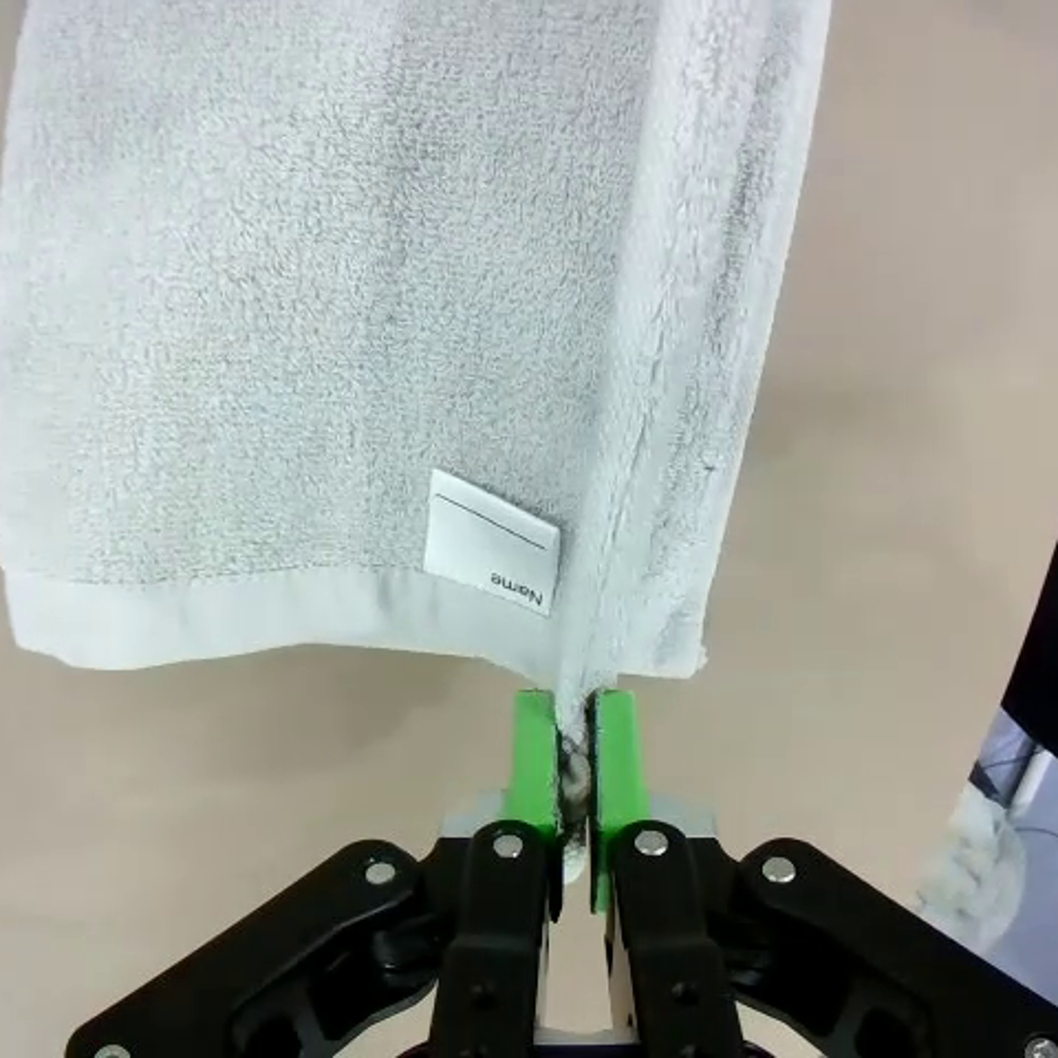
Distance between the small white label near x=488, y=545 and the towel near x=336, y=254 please I'd say 6.6 cm.
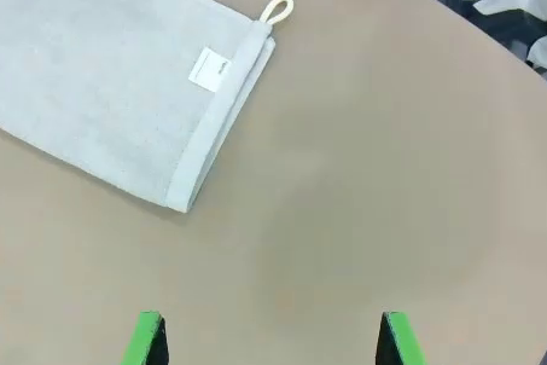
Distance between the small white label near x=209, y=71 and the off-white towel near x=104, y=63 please I'd say 9.3 cm.
